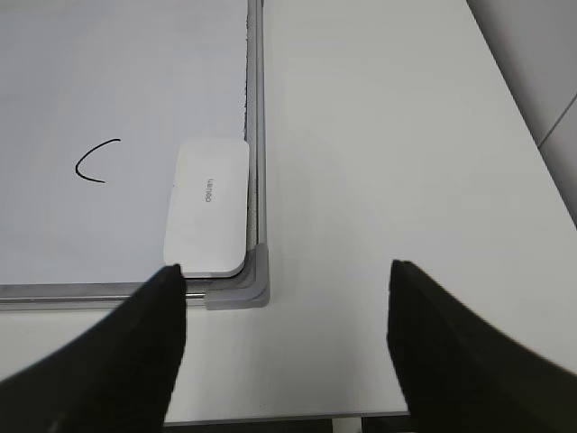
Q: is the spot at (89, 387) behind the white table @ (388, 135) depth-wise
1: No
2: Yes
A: 1
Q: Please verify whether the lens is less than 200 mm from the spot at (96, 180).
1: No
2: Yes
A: 1
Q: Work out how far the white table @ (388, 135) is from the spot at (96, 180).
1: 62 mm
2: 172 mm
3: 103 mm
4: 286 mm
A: 4
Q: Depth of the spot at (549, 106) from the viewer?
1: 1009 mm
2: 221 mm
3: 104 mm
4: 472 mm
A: 4
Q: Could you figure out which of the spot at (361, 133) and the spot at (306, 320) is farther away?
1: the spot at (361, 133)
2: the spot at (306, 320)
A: 1
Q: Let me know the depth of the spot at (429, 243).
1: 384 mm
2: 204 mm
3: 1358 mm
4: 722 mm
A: 1
